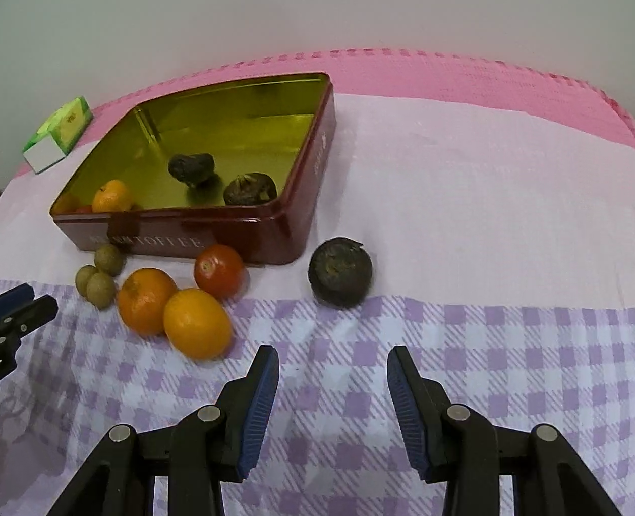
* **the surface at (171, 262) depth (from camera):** 0.209 m
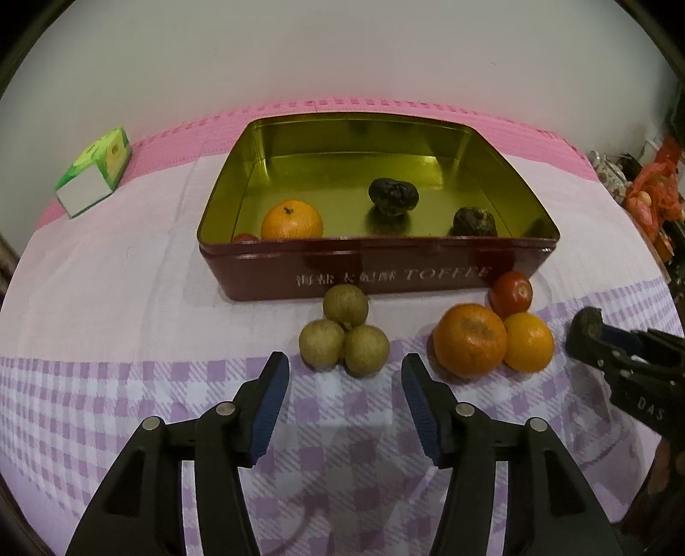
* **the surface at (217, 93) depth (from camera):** 0.308 m
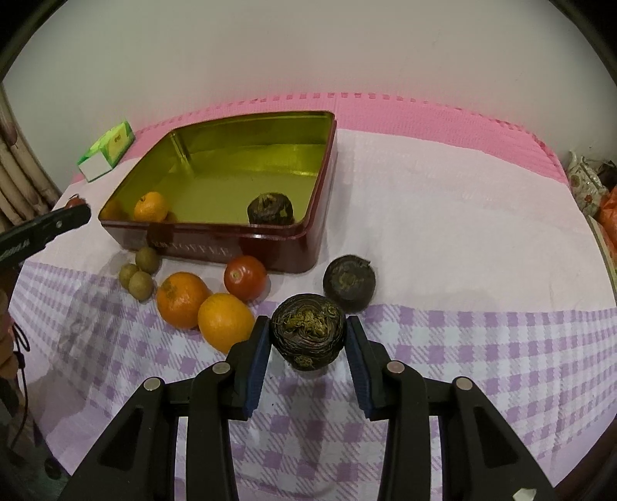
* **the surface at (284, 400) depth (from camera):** 0.132 m
